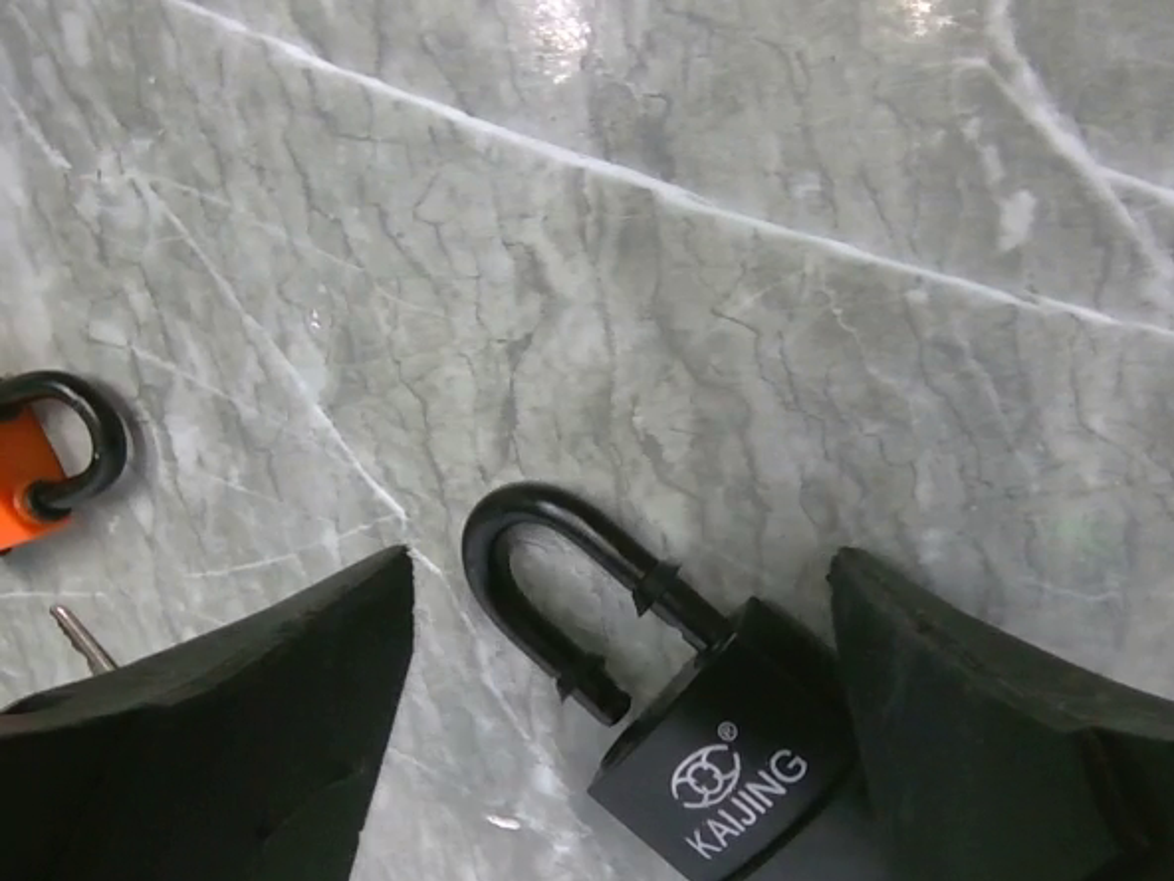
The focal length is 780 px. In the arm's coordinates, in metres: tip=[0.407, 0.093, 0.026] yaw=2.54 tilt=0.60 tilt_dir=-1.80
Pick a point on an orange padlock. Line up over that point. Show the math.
Orange padlock: pixel (42, 497)
Going straight down, the gripper lands at: (631, 554)
Gap right in the picture ≈ -0.148 m
Gap up in the picture ≈ 0.000 m
Picture right, in the arm's axes = (cos(yaw), sin(yaw)) = (cos(2.54), sin(2.54)) = (-0.824, 0.566)
Picture up, in the arm's axes = (-sin(yaw), cos(yaw)) = (-0.566, -0.824)
Move = gap right · picture right + gap up · picture up = -0.148 · (-0.824, 0.566) + 0.000 · (-0.566, -0.824) = (0.122, -0.084) m
New position = tip + move = (0.407, 0.093) + (0.122, -0.084) = (0.529, 0.009) m
Length of the move = √(0.122² + (-0.084)²) = 0.148 m
Lined up to begin with (within 0.02 m)? 0.148 ≥ 0.02, so no
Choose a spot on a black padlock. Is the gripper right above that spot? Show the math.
Black padlock: pixel (738, 778)
Going straight down, the gripper lands at: (631, 554)
Gap right in the picture ≈ 0.025 m
Gap up in the picture ≈ -0.033 m
Picture right, in the arm's axes = (cos(yaw), sin(yaw)) = (cos(2.54), sin(2.54)) = (-0.824, 0.566)
Picture up, in the arm's axes = (-sin(yaw), cos(yaw)) = (-0.566, -0.824)
Move = gap right · picture right + gap up · picture up = 0.025 · (-0.824, 0.566) + (-0.033) · (-0.566, -0.824) = (-0.002, 0.041) m
New position = tip + move = (0.407, 0.093) + (-0.002, 0.041) = (0.405, 0.134) m
Length of the move = √((-0.002)² + 0.041²) = 0.041 m
Lined up (within 0.02 m)? 0.041 ≥ 0.02, so no
